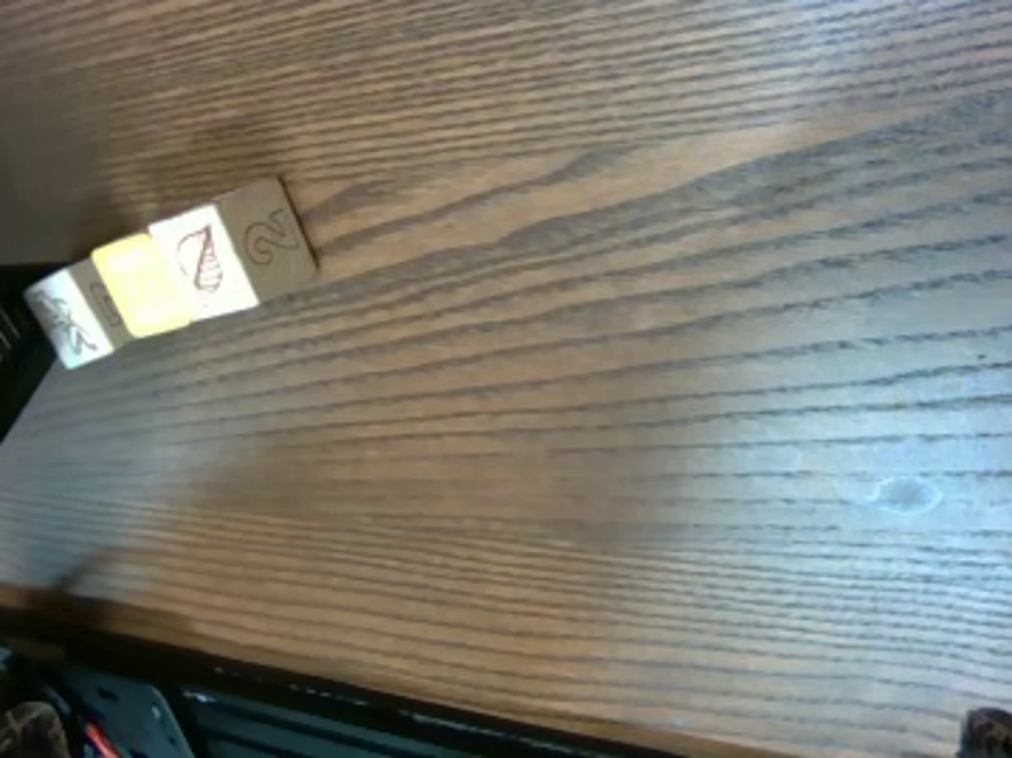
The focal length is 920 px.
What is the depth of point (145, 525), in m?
0.402
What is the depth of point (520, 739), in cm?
33.5
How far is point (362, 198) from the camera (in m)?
0.260
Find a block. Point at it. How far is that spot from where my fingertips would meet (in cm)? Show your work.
Where the fingertips would meet: at (503, 757), depth ≈ 9.5 cm
Block: at (71, 297), depth ≈ 29.5 cm
Forward = object depth - fingertip depth = 29.5 - 9.5 = 20.0 cm
Right of the fingertips ≈ -14.0 cm
Down from the fingertips ≈ -7.5 cm
Distance = √(forward² + right² + down²) = √(20.0² + (-14.0)² + (-7.5)²) = 25.5 cm
